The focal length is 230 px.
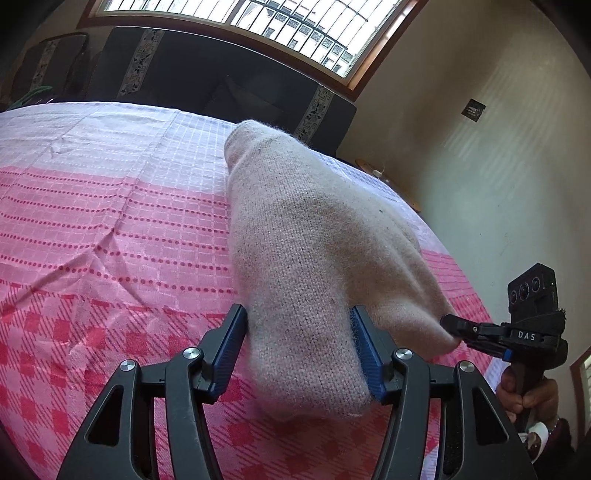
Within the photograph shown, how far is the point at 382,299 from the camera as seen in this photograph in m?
0.136

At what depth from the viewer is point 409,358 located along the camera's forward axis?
0.230 feet

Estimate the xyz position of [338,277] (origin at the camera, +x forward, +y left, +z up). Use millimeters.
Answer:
(115, -22, -14)

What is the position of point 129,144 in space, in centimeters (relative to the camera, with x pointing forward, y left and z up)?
(19.7, 20.3, 12.9)

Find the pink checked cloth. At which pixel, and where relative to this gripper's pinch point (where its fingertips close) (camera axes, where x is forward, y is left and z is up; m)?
[110, 229], offset (-0.008, 0.133, 0.050)

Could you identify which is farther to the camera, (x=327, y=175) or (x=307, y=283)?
(x=327, y=175)

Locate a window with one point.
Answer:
[296, 22]

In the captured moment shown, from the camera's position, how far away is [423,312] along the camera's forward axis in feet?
0.519

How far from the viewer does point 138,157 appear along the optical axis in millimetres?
189

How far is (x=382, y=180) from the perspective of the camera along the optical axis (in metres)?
1.213

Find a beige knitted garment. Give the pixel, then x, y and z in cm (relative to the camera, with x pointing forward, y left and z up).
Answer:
(318, 258), at (11.3, -1.1, -0.4)

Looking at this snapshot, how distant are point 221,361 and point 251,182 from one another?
0.116 m

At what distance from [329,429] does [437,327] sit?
119 millimetres

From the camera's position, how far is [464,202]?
3.939 ft

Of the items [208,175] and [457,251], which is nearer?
[208,175]

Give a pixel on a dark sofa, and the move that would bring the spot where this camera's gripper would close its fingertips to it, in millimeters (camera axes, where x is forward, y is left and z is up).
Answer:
(206, 81), offset (652, 419, 822)

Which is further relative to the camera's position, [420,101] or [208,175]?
[420,101]

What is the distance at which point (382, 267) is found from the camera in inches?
5.53

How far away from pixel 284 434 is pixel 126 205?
19.8cm

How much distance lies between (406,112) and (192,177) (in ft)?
5.971

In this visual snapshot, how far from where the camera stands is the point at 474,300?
1.388 feet
